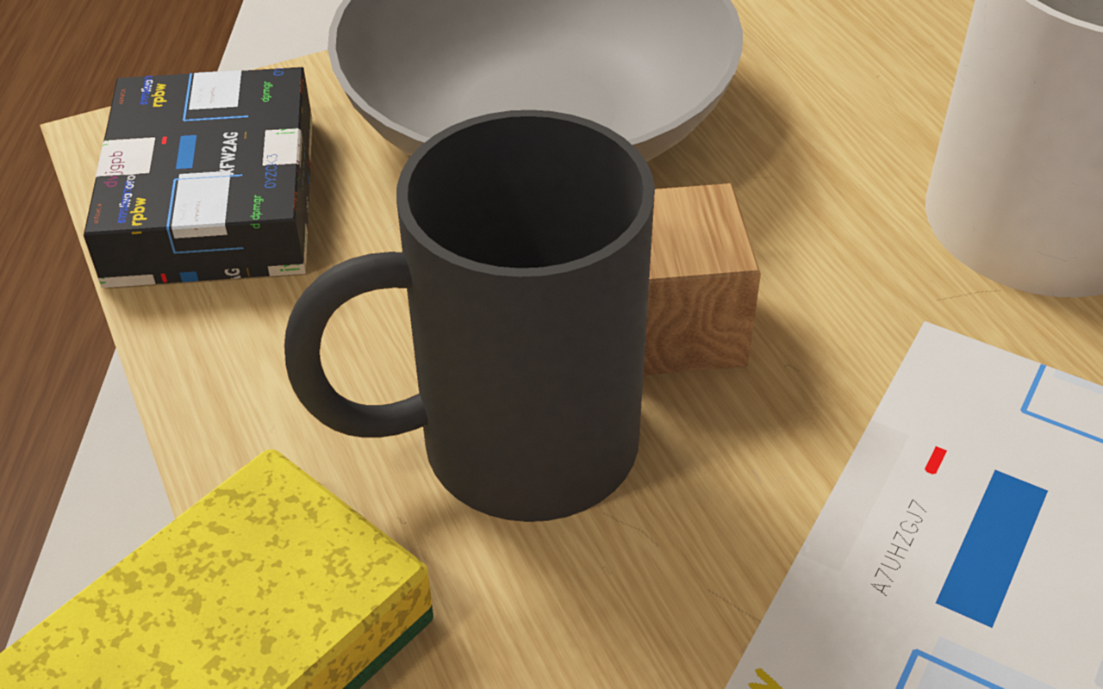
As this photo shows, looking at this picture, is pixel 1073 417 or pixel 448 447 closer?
pixel 448 447

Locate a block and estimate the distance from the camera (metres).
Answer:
(700,282), 0.419 metres

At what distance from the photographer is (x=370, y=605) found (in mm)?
358

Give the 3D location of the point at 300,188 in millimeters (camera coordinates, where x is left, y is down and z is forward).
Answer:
(90, -56, 485)

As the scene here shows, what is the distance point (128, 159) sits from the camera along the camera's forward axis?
1.598ft

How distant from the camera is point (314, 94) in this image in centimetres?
55.8

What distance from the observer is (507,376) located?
36.1cm

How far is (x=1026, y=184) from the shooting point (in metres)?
0.446

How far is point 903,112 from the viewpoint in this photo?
0.547 m

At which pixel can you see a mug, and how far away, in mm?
[504,335], 350 mm

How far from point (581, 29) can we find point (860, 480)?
0.248 metres

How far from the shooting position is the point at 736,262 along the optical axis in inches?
16.61

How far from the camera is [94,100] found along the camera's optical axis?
1.655m

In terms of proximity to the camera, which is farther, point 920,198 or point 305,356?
point 920,198

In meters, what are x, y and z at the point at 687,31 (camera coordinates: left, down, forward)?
(-0.055, -0.127, 0.548)

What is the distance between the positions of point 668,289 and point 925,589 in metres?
0.117

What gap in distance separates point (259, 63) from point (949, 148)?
0.939ft

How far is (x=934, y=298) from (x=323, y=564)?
9.25 inches

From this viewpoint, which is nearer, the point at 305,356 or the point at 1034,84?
the point at 305,356
